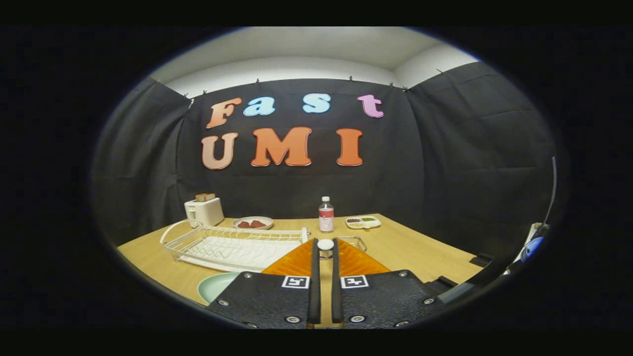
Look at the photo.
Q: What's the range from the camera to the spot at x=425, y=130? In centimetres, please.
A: About 84.3cm.
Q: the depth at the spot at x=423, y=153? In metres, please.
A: It's roughly 0.905m from the lens.
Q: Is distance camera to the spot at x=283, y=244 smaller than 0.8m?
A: Yes
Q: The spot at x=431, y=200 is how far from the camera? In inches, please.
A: Looks like 33.5in.
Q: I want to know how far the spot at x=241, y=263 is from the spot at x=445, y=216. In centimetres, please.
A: About 104.2cm, straight-line.
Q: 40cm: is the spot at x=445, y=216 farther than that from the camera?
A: Yes
